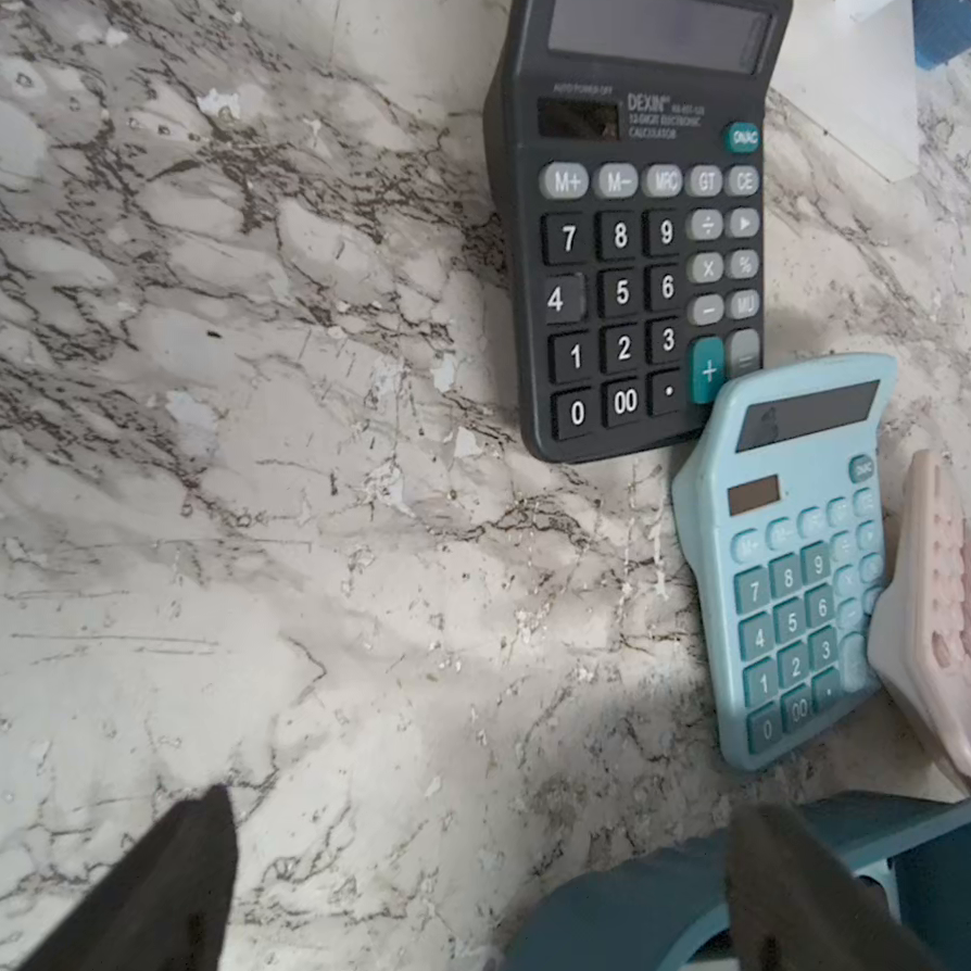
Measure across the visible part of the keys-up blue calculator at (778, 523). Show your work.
Physical size ≈ 14.5 cm
Edges: (766, 765), (787, 367)
Apparent size = sqrt((787 - 766)^2 + (765 - 367)^2) = 399 px
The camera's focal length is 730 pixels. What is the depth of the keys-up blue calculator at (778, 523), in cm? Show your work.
Depth = focal length * physical size / apparent size = 730 * 14.5 / 399 = 26.5 cm
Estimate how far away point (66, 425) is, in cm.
18.2
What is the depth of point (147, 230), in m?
0.200
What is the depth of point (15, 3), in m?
0.190
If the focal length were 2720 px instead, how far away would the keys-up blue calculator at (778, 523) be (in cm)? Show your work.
Depth = focal length * physical size / apparent size = 2720 * 14.5 / 399 = 98.8 cm
